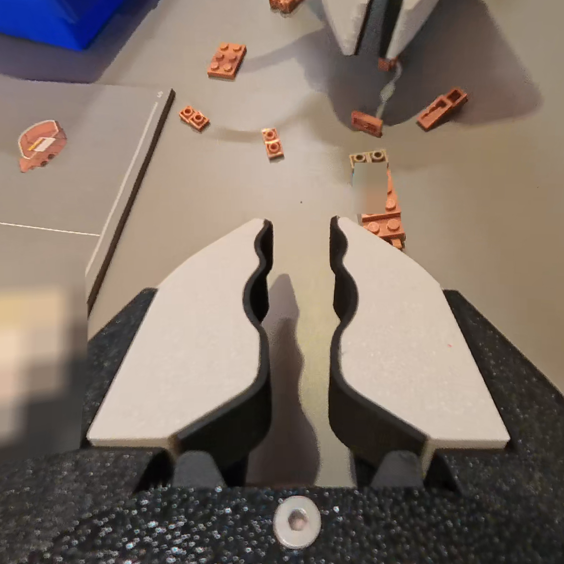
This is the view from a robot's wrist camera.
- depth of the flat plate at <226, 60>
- 0.218 m
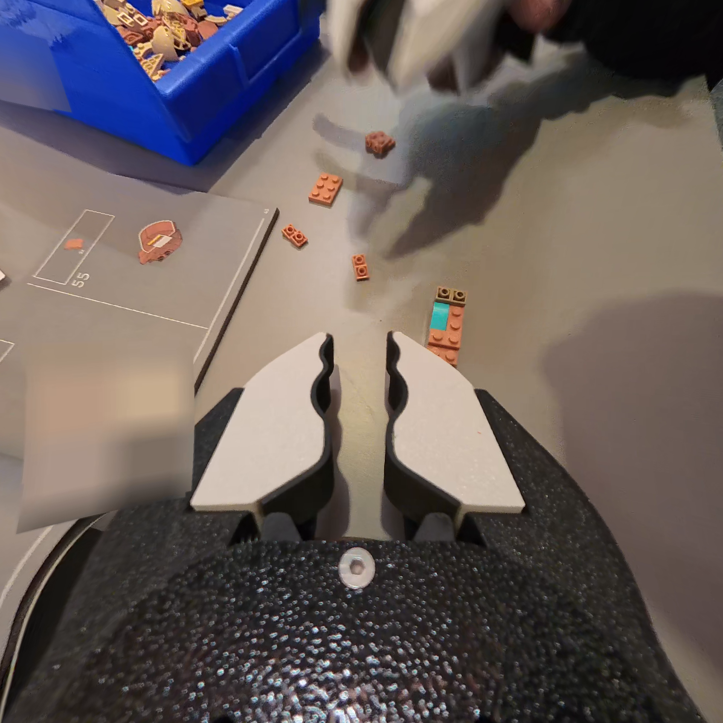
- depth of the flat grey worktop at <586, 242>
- 0.193 m
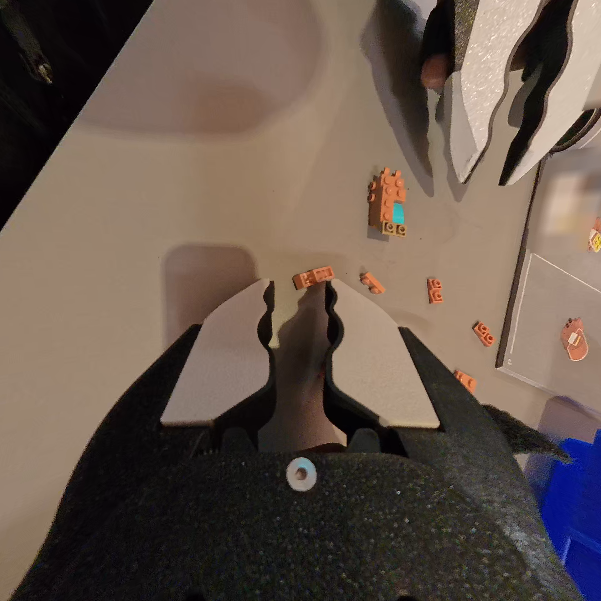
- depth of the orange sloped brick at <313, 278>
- 0.147 m
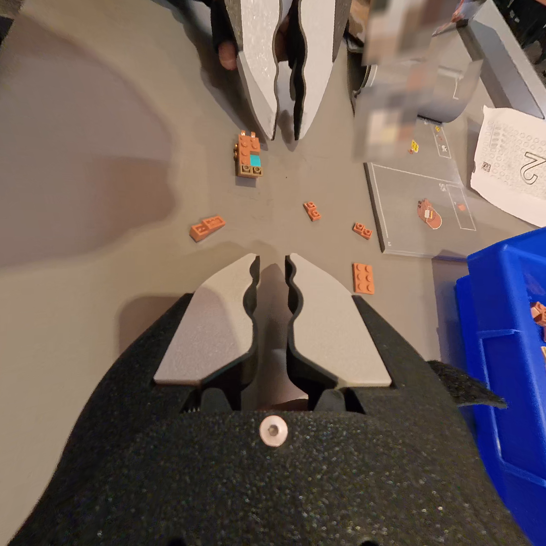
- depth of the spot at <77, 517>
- 0.038 m
